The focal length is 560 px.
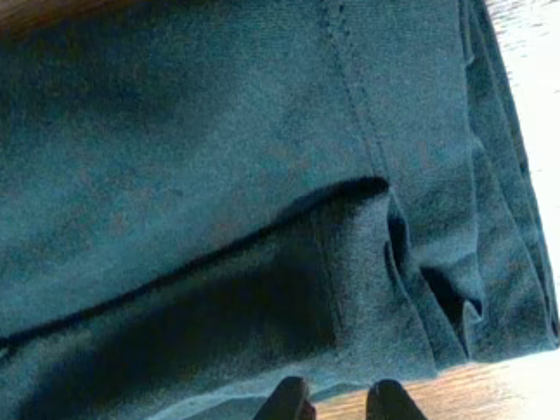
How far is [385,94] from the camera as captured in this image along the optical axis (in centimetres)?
12.4

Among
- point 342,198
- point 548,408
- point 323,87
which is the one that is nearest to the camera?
point 323,87

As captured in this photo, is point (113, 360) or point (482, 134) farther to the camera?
point (113, 360)

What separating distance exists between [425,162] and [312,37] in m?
0.042

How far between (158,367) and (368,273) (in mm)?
74

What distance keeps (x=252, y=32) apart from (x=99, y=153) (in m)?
0.050

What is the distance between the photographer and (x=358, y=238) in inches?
5.73

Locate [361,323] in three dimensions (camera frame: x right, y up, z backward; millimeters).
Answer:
(23, -31, -154)

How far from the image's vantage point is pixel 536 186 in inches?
6.11

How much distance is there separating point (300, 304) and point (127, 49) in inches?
3.14

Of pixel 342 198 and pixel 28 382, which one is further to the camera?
pixel 28 382

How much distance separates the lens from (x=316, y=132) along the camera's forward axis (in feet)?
0.442

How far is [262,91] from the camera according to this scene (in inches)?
5.02

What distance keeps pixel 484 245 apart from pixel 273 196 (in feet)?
0.197

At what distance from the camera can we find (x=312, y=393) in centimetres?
19.5

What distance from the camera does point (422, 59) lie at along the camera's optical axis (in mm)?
119

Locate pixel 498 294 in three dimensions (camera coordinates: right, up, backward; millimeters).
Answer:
(65, -25, -162)

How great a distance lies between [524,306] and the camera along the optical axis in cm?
16.4

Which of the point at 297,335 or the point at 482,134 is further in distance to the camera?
the point at 297,335

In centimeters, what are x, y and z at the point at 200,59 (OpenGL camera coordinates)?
(-1.7, 3.3, -12.5)

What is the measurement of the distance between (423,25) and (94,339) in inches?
5.43

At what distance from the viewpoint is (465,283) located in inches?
6.10

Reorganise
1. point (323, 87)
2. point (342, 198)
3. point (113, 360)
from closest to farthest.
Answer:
point (323, 87), point (342, 198), point (113, 360)
